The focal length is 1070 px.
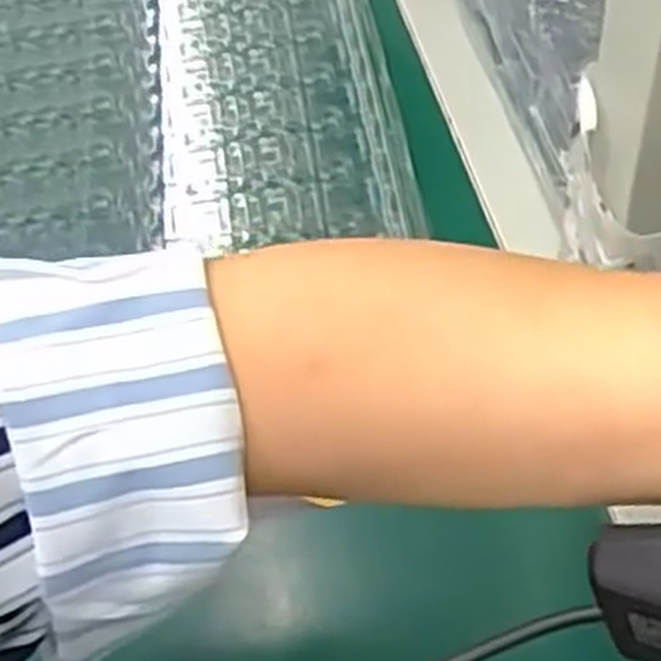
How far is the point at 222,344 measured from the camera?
0.888 ft

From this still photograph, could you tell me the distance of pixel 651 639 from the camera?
24.6cm

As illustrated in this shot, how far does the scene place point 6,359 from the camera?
262mm

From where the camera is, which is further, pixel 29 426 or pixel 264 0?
pixel 264 0

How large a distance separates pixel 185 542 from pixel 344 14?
0.43 meters

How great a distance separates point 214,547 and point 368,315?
0.07 metres

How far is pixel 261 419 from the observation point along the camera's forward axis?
275 millimetres

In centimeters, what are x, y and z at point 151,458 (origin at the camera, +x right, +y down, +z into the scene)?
(-4.2, 2.9, 26.1)

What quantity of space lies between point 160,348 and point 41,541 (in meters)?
0.05

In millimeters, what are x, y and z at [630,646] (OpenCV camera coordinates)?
(69, 71, 253)

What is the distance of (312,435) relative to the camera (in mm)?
276

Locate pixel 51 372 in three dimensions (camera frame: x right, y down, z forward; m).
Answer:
(-0.065, 0.009, 0.261)

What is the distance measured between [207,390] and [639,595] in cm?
11.0

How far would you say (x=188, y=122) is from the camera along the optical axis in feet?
1.88

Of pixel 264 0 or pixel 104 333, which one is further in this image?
pixel 264 0

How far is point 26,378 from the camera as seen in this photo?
260 mm

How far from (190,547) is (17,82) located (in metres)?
0.42

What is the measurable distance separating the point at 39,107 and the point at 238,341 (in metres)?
0.37

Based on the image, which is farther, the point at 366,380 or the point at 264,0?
the point at 264,0

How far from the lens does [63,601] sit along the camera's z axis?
0.27 metres

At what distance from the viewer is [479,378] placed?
255 mm
